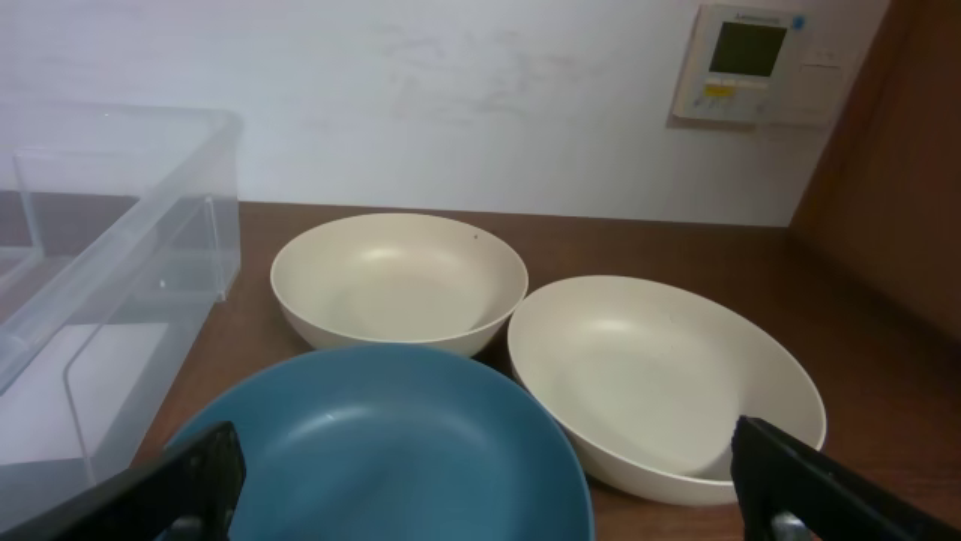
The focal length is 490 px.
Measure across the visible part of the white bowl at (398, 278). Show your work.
Actual span ≈ 19.8 cm
Edge pixels: (270, 276), (525, 289)
Span in the image = √((525 - 270)² + (289 - 276)²) = 255 px
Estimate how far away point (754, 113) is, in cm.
60.4
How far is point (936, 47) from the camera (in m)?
0.52
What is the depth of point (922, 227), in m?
0.52
